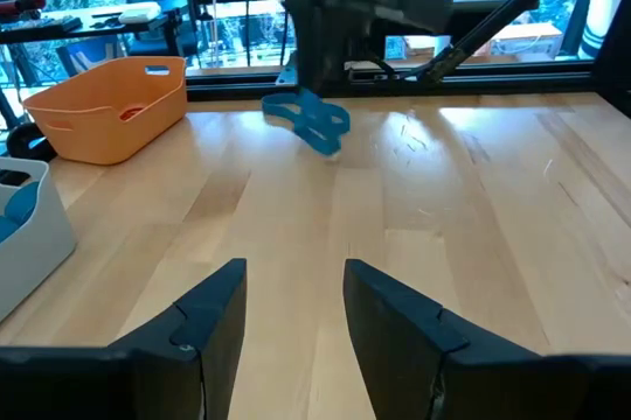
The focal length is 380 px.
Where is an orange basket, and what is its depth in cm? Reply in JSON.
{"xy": [97, 134], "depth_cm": 44.0}
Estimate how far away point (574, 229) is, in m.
0.298
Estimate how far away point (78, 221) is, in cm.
38.4
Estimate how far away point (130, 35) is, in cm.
250.0
